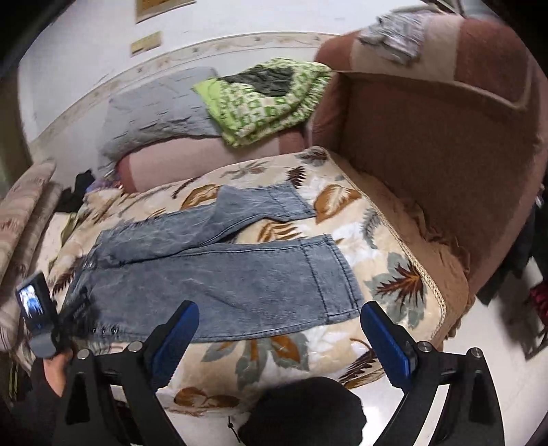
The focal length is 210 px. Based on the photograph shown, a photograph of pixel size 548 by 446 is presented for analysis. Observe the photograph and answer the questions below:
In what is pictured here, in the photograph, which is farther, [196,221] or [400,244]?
[196,221]

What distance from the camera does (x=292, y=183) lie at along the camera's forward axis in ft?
1.928

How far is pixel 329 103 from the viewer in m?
0.666

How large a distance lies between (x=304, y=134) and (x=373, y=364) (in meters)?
0.803

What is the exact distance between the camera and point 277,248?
0.387 m

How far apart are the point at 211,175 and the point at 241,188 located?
202 mm

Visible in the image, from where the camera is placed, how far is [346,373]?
0.845ft

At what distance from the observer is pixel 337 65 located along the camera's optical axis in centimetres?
54.9

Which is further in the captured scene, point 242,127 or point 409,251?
point 242,127

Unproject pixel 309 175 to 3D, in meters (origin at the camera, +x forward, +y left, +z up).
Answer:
(0.610, -0.097, 0.201)

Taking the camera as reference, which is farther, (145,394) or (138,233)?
(138,233)

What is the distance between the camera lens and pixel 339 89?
626 mm

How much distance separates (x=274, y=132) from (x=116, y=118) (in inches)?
27.73

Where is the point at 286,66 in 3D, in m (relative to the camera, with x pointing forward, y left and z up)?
(0.591, -0.032, 0.662)

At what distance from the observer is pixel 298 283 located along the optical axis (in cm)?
33.0

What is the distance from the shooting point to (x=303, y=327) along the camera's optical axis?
279mm

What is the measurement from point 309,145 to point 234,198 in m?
0.490

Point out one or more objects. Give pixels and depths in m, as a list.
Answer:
- reddish-brown upholstered headboard (428, 148): 0.355 m
- pink bolster (206, 157): 0.728 m
- grey quilted cover (158, 109): 0.600 m
- cream blanket (377, 260): 0.344 m
- pants (222, 278): 0.339 m
- folded green-and-white cloth (267, 103): 0.602 m
